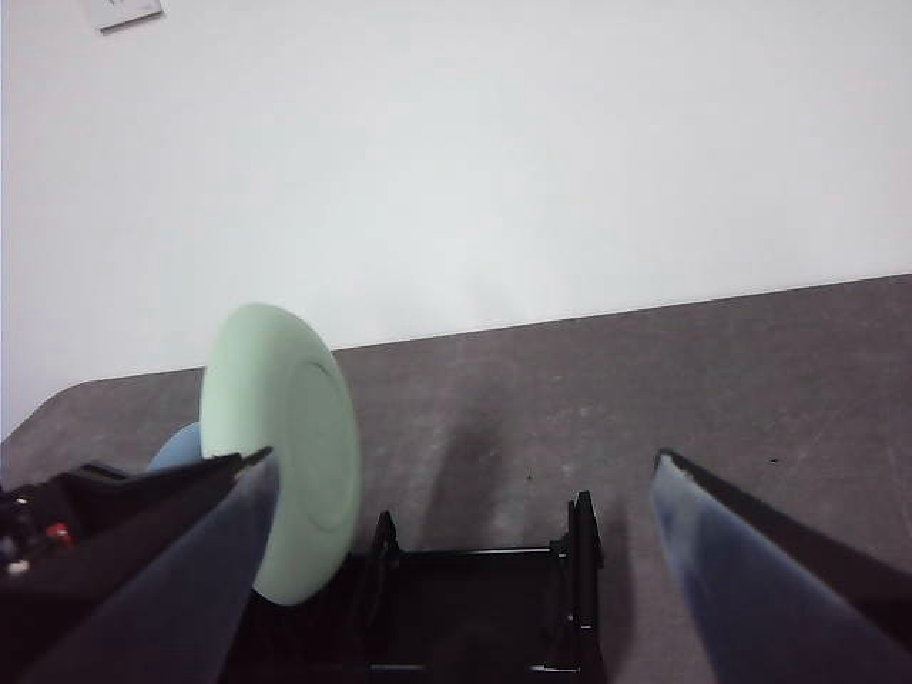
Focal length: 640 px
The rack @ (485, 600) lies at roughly 0.53 m from the camera.
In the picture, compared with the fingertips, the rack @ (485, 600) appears lower.
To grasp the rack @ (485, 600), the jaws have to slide right.
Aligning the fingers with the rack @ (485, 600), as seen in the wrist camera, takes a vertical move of 0.32 m down.
